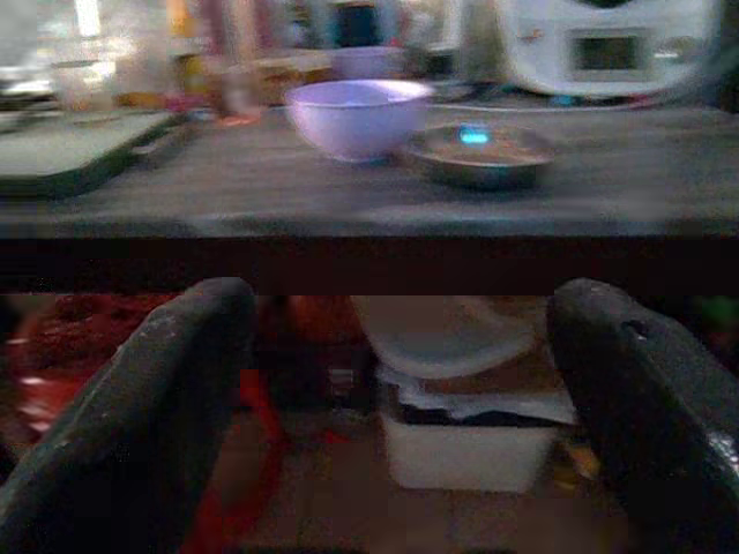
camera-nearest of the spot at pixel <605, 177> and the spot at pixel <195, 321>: The spot at pixel <195, 321>.
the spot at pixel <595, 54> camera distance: 64.9 cm.
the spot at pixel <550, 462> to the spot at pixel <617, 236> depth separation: 58.3 cm.
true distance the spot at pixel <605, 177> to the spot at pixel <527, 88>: 34.6 cm.
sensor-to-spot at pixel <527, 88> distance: 69.3 cm.
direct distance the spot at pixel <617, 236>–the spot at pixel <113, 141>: 49.3 cm.
